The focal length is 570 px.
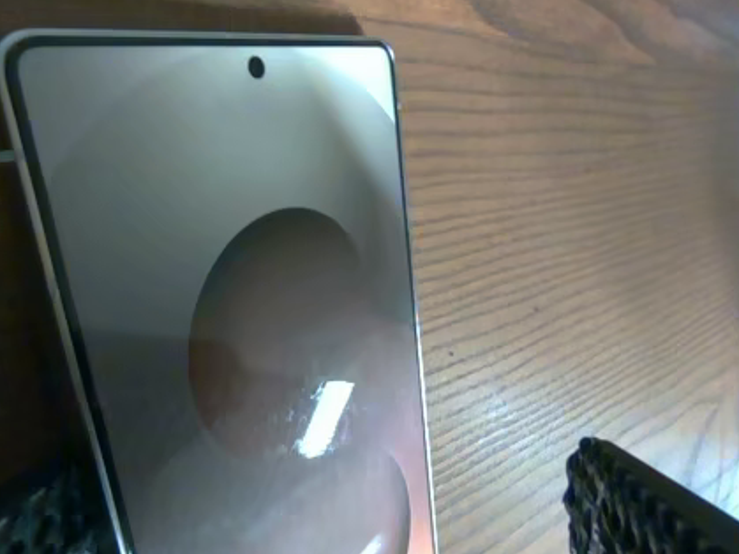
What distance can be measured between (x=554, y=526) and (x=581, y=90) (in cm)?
15.4

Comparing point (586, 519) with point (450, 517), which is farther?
point (450, 517)

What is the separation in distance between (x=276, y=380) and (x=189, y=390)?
0.055ft

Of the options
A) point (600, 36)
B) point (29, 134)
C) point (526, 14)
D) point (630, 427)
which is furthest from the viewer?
point (630, 427)

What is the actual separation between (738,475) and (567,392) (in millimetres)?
269

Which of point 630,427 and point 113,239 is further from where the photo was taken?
point 630,427

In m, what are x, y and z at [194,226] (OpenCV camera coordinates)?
(-0.027, -0.008, 0.086)

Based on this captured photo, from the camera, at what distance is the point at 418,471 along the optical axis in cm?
13.3

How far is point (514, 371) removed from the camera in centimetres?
18.1

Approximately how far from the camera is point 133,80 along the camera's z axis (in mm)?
77

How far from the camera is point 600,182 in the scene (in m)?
0.206

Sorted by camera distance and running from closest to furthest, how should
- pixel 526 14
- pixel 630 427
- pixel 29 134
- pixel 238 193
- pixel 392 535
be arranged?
pixel 29 134, pixel 238 193, pixel 392 535, pixel 526 14, pixel 630 427

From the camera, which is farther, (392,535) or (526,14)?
(526,14)

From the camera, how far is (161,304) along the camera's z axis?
8.3cm

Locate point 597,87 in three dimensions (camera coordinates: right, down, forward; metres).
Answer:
(0.077, -0.064, 0.195)

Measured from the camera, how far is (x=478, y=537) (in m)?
0.178

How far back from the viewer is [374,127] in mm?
110

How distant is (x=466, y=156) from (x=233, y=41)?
3.14 inches

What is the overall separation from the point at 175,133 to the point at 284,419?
0.172 ft

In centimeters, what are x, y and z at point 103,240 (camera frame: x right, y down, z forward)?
(-3.6, -0.5, 7.6)

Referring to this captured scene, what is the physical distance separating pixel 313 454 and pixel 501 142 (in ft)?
0.332

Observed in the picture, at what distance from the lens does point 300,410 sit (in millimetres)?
105

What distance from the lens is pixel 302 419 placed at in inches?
4.14
